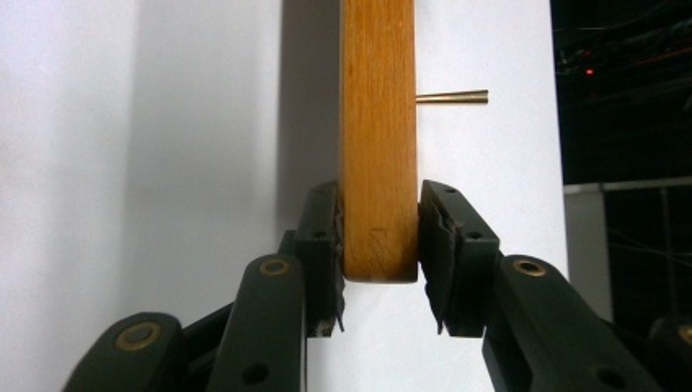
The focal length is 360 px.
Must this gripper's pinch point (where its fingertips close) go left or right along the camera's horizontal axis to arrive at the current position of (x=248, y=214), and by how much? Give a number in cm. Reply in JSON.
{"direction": "left", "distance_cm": 5.1}

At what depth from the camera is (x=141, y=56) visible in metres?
0.130

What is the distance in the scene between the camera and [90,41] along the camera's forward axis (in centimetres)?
12.0

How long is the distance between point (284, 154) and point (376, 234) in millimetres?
89

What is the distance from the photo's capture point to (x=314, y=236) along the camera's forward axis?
7.7 centimetres

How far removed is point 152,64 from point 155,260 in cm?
7.3

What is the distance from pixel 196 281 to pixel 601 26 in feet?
5.733

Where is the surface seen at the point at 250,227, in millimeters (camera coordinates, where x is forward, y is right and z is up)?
(154, -41, -14)

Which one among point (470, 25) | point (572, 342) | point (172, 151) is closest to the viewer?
point (572, 342)

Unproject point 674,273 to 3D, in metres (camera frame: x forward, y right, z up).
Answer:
(1.468, 1.372, -0.324)

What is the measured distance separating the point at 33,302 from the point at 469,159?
0.886 ft

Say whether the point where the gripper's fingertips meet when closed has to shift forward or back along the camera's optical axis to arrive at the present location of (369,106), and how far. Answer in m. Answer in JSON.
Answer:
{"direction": "back", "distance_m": 0.019}

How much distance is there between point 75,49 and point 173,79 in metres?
0.031

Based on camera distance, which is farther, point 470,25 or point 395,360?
point 470,25

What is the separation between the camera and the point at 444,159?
0.853 ft

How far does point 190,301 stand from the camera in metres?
0.136

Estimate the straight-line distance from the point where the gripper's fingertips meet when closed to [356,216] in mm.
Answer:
19

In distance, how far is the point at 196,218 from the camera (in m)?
0.140

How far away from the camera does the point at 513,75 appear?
14.01 inches

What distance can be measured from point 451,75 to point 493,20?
112 millimetres

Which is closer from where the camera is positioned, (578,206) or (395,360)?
(395,360)

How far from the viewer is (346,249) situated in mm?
94

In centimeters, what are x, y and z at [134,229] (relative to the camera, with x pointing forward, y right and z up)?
(12.5, -7.5, -1.2)

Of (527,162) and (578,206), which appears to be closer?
(527,162)

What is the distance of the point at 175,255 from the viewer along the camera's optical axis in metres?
0.133

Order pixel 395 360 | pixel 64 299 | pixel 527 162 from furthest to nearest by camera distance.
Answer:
pixel 527 162 > pixel 395 360 > pixel 64 299

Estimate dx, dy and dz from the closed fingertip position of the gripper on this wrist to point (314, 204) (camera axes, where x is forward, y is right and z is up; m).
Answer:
(-0.021, -0.017, 0.004)
